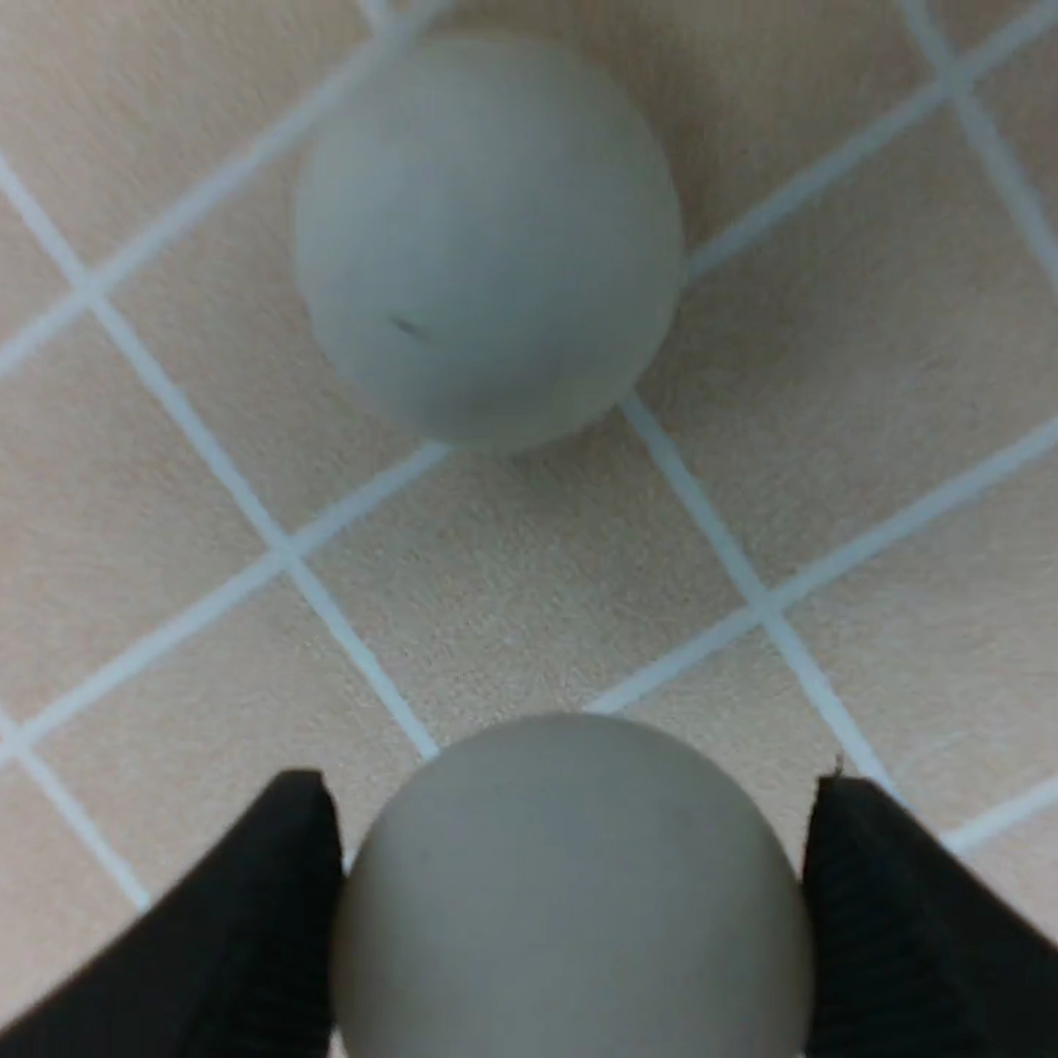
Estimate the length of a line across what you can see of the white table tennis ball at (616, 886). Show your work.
Real span ≈ 3.6 cm
Edge pixels: (347, 886), (797, 886)
Apparent span = 797 - 347 = 450 px
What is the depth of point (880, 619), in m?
0.16
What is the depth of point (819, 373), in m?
0.15
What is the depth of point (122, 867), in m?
0.18
